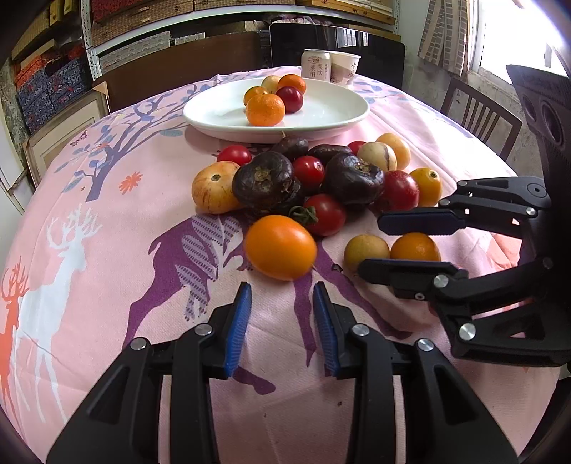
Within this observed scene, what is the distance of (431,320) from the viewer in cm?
11.1

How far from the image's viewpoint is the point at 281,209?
14.2cm

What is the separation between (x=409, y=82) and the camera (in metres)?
1.12

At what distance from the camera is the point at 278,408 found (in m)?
0.09

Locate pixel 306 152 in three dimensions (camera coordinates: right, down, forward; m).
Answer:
(0.019, -0.067, 0.170)

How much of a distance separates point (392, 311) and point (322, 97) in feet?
1.12

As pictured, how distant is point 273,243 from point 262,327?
4.8 centimetres

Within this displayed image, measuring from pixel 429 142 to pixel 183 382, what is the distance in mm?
363

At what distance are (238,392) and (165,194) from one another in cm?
17.2

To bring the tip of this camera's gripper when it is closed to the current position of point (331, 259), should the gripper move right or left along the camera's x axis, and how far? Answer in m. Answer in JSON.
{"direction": "right", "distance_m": 0.033}

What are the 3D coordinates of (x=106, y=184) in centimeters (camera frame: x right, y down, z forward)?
(-21.6, -6.2, 19.9)

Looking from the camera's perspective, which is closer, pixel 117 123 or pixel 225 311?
pixel 225 311

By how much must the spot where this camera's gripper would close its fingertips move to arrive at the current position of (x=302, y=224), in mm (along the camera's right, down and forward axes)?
(13, -42, 8)

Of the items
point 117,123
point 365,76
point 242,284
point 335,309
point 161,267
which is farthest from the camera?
point 365,76

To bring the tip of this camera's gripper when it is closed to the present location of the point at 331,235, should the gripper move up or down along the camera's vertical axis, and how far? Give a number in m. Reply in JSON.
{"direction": "up", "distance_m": 0.035}

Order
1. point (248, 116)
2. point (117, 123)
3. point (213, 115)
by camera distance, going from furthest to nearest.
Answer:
1. point (117, 123)
2. point (213, 115)
3. point (248, 116)

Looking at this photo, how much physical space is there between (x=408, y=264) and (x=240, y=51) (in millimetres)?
1232

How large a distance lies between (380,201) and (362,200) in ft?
0.12

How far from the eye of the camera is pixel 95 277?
0.417 ft

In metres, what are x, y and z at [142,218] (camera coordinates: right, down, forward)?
(-0.123, -0.014, 0.165)

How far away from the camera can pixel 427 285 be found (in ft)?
0.28

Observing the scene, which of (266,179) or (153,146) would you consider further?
(153,146)

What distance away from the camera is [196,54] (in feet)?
2.46

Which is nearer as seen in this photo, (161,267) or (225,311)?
(225,311)

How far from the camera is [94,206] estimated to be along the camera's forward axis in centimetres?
17.6

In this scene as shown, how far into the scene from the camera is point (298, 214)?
0.14m

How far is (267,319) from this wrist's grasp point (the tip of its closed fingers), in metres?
0.02
